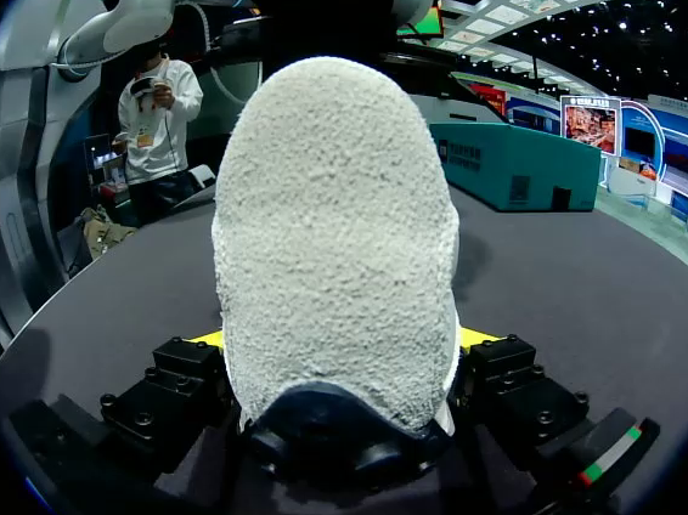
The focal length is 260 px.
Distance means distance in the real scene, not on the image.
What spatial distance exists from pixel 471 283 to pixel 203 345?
0.195 m

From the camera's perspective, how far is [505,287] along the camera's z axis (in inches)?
7.31

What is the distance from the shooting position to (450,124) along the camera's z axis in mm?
481

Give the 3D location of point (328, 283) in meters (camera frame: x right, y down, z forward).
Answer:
(-0.003, 0.006, 0.056)

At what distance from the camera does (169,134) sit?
38.30 inches

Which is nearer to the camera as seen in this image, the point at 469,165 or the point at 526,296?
the point at 526,296

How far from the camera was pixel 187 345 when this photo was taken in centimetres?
7.5

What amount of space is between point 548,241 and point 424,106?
2.549 m

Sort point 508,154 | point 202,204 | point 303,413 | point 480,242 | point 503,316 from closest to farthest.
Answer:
point 303,413
point 503,316
point 480,242
point 508,154
point 202,204

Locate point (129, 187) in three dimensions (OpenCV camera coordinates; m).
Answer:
(-1.116, -0.330, 0.956)

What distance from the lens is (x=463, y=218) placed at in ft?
1.102

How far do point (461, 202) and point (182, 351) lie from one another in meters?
0.436

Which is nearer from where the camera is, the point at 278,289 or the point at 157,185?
the point at 278,289

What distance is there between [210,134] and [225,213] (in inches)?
113.34

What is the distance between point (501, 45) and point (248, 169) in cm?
717.1

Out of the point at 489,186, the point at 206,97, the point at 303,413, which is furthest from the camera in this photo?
the point at 206,97

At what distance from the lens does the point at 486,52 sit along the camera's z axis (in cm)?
384.8

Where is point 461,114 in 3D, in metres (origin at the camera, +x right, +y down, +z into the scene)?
(1.265, -1.501, 2.245)

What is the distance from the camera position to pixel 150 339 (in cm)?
14.1

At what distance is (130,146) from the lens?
857mm

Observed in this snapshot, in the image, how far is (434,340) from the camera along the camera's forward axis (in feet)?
0.200

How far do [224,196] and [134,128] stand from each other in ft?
4.611

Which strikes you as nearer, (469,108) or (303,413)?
(303,413)
